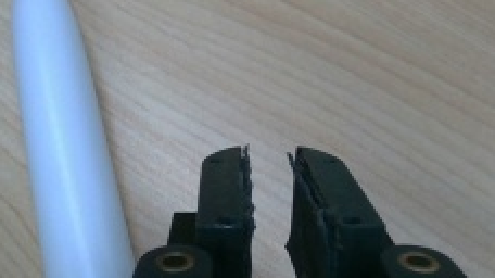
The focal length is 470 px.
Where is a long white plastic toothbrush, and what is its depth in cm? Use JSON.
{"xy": [87, 253], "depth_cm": 13.9}
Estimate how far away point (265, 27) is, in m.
0.18
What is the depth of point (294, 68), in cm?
17.4
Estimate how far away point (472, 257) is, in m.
0.15
